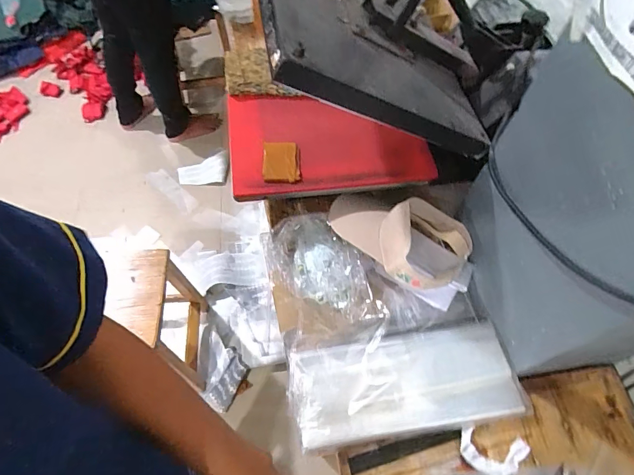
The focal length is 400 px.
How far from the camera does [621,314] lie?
0.433 metres

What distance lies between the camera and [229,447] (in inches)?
16.07

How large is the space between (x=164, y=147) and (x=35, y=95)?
2.707 ft

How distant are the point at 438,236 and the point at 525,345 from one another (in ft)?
0.840

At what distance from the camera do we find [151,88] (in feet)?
6.596

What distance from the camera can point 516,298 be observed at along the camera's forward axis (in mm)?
629

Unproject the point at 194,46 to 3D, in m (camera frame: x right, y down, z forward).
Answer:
(-0.695, -1.088, 2.287)

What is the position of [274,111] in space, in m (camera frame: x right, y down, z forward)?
(-0.090, -0.264, 0.843)

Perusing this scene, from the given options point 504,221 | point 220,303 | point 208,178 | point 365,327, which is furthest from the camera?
point 208,178

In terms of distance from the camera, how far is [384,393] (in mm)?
623

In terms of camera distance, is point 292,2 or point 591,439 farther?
point 591,439

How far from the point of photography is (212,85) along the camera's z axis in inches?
78.05

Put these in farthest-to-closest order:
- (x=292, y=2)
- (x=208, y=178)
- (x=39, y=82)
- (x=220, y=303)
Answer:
(x=39, y=82) → (x=208, y=178) → (x=220, y=303) → (x=292, y=2)

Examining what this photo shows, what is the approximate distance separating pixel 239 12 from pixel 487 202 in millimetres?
958

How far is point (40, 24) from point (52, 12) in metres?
0.172

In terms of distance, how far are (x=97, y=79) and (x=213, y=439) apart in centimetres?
219.1

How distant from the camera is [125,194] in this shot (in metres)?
1.794

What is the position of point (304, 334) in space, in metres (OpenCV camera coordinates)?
(-0.022, 0.167, 0.690)

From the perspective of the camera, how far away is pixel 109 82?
6.718ft

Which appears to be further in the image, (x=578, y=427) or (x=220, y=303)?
(x=220, y=303)

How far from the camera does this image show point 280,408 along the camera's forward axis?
132.9cm

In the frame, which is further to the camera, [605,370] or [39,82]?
[39,82]

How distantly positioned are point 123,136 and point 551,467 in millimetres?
2074
